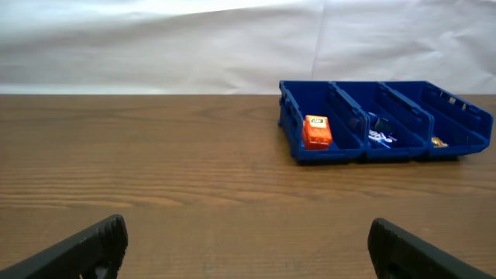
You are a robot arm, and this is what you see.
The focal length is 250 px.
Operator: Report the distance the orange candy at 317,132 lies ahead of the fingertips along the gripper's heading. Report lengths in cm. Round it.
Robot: Approximately 28 cm.
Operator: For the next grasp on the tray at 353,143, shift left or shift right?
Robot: Hmm, right.
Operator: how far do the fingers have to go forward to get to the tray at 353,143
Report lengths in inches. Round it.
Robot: About 11 in along the axis.
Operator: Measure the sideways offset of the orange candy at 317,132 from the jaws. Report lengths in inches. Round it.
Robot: 4 in right to line up with the orange candy at 317,132.
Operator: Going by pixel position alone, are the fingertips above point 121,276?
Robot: Yes.
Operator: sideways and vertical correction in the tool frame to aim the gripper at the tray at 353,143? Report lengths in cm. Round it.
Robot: To center the tray at 353,143 on the tool axis, the gripper moves 15 cm right and 10 cm down.
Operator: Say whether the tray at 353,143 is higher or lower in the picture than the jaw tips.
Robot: In the picture, the tray at 353,143 appears higher than the jaw tips.
